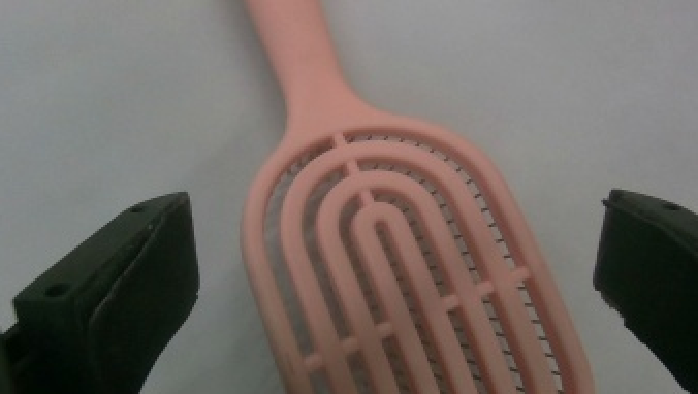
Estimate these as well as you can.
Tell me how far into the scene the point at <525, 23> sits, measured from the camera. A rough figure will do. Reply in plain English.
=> The point at <525, 23> lies at roughly 7 inches from the camera.
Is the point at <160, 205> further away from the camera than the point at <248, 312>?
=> no
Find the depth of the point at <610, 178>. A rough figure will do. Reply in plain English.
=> The point at <610, 178> has a depth from the camera of 6 inches.
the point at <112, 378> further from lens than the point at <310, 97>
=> no
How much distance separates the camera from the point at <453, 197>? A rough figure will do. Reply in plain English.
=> The camera's distance to the point at <453, 197> comes out to 5 inches.
